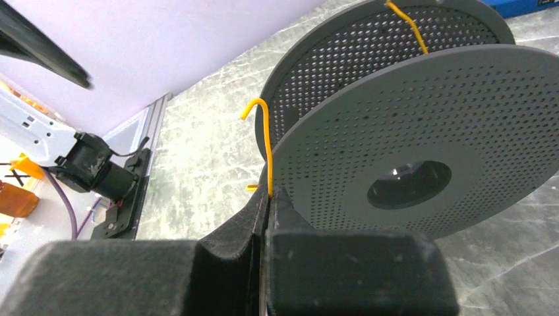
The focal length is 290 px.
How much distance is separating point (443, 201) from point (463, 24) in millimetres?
111

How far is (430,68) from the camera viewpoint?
0.12 meters

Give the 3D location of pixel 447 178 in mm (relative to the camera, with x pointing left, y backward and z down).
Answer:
(-100, -175, 13)

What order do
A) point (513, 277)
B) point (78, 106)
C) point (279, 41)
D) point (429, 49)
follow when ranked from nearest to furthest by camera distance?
point (429, 49), point (513, 277), point (279, 41), point (78, 106)

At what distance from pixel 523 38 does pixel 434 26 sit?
246 mm

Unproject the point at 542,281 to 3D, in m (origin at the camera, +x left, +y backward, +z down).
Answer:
(-0.187, -0.206, 0.091)

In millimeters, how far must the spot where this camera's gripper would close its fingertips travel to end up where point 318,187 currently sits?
33

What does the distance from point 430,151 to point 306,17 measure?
55.2 centimetres

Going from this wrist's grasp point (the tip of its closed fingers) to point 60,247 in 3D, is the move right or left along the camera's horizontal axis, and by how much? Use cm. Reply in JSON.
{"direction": "left", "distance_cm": 2.0}

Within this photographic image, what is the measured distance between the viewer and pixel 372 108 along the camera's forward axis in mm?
131

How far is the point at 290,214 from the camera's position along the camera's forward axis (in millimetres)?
100

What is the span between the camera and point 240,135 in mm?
492

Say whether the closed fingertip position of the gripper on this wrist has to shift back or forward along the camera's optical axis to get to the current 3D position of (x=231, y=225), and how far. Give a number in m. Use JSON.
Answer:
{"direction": "back", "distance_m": 0.059}

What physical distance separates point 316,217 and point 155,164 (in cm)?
48.8

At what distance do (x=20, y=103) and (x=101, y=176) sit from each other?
161 mm

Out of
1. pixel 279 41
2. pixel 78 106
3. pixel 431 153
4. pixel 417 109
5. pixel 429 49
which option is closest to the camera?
pixel 417 109

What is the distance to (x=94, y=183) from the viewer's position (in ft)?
1.64

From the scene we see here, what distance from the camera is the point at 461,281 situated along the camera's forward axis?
22.9 cm

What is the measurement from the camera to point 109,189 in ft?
1.72

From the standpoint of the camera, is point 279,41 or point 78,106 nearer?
point 279,41

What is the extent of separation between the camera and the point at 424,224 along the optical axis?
20.8 centimetres

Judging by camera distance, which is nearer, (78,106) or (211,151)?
(211,151)

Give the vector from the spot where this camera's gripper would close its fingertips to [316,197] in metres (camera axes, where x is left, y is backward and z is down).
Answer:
(-0.025, -0.027, 0.006)

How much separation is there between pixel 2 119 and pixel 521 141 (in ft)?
1.85

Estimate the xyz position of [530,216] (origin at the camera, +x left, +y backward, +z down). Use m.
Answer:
(-0.200, -0.230, 0.049)

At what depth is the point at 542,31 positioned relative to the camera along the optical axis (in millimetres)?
317
